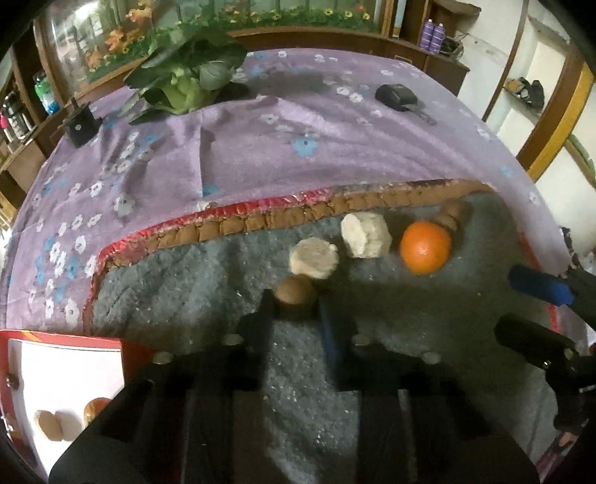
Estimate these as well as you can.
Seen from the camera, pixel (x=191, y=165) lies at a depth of 18.4 centimeters.
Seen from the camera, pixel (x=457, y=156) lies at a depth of 20.6 centimeters.
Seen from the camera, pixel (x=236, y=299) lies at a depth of 12.3 centimeters.
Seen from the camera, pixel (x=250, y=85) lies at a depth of 27.2 centimeters.
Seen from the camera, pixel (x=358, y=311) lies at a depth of 12.4 centimeters.
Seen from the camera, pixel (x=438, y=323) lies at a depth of 11.9 centimeters.
